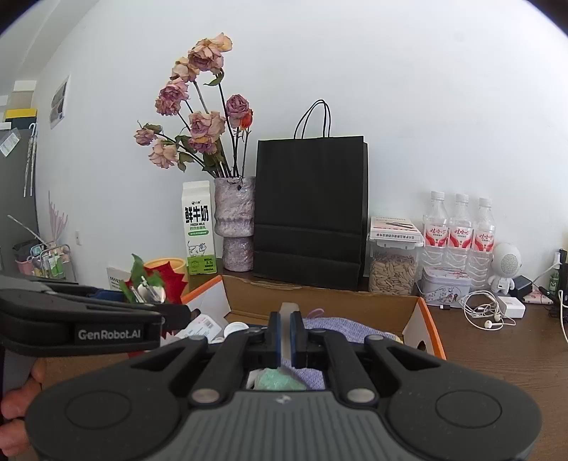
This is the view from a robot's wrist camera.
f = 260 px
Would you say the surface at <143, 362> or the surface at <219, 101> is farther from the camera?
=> surface at <219, 101>
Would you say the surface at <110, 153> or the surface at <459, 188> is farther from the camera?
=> surface at <110, 153>
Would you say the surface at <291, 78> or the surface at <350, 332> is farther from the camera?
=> surface at <291, 78>
